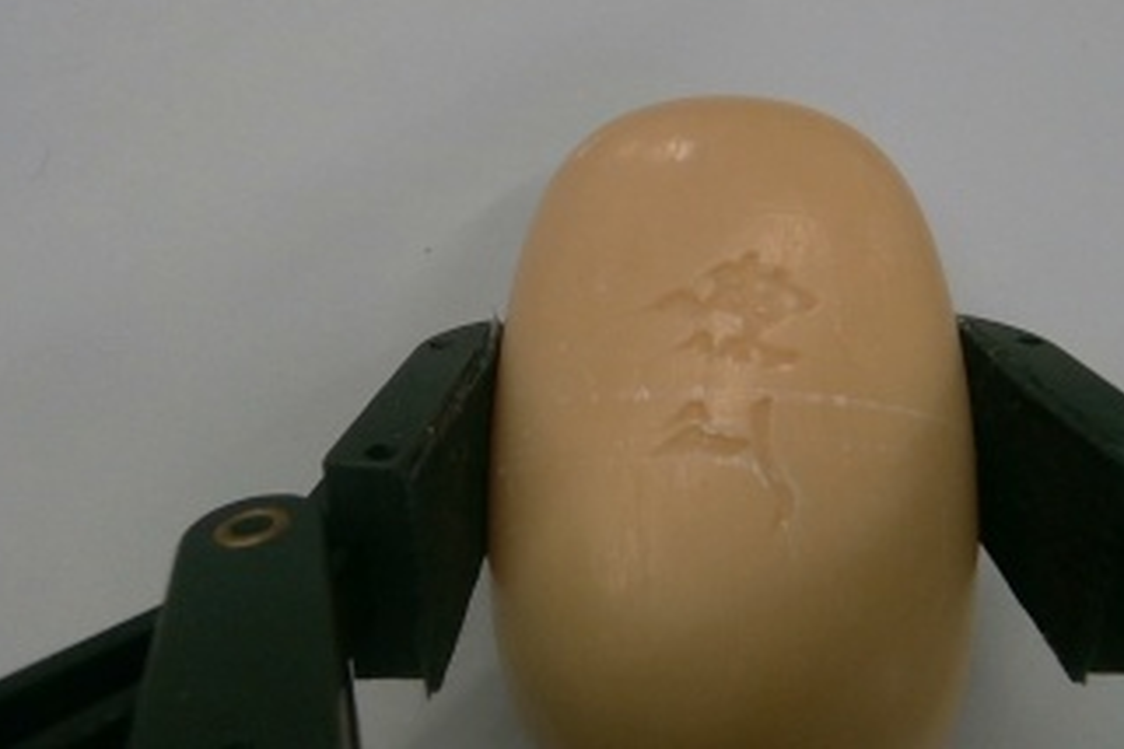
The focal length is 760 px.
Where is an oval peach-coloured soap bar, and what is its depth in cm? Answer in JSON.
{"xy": [733, 530], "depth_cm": 7.3}
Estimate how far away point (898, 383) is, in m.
0.080
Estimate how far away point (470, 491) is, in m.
0.081
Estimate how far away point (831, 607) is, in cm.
7.2
